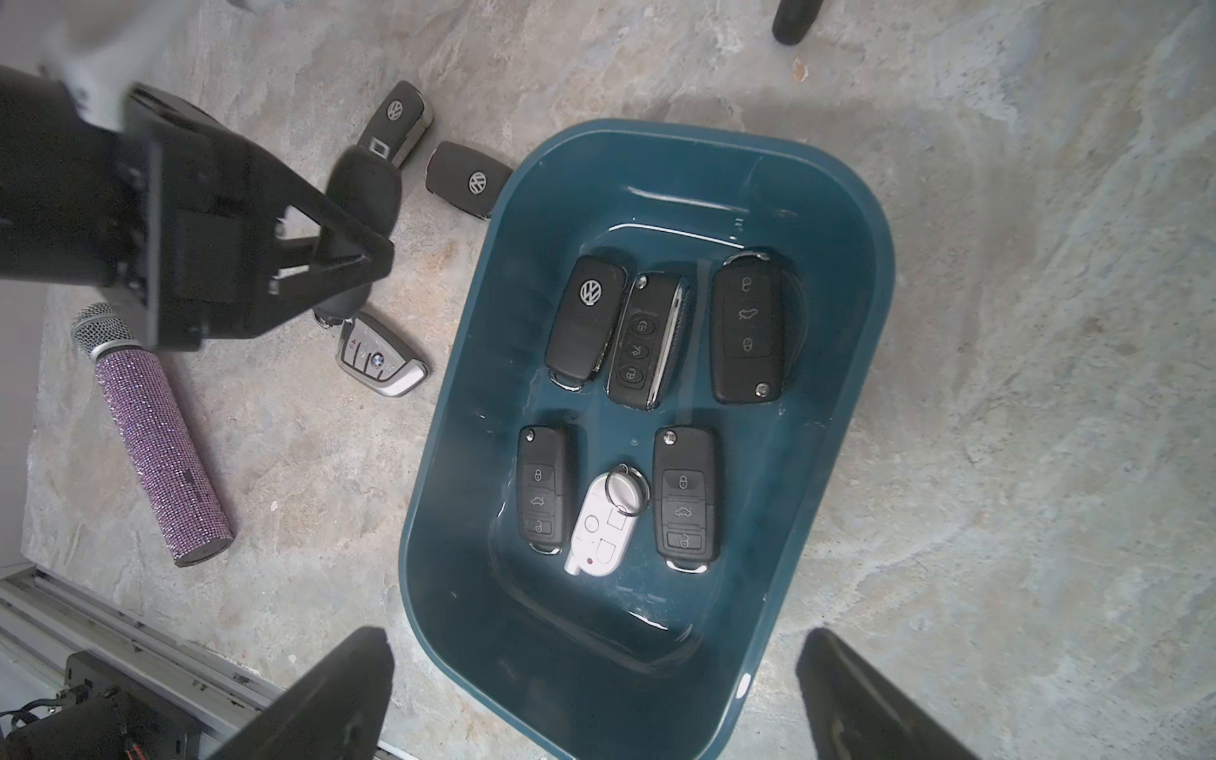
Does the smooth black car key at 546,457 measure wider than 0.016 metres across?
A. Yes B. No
A. Yes
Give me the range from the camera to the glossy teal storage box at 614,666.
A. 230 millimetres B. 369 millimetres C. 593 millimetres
A. 230 millimetres
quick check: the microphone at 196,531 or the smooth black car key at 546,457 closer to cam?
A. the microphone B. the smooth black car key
B. the smooth black car key
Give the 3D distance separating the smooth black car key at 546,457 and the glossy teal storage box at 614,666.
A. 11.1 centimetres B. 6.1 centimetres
A. 11.1 centimetres
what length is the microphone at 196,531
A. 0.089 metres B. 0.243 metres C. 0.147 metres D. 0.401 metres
B. 0.243 metres
